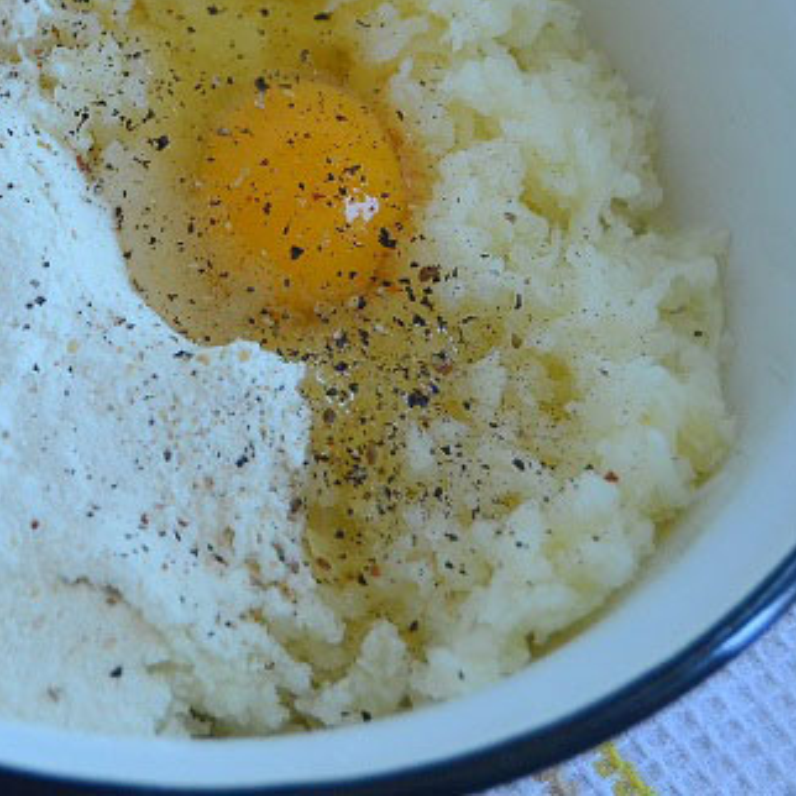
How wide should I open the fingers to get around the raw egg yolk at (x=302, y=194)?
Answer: 35 millimeters
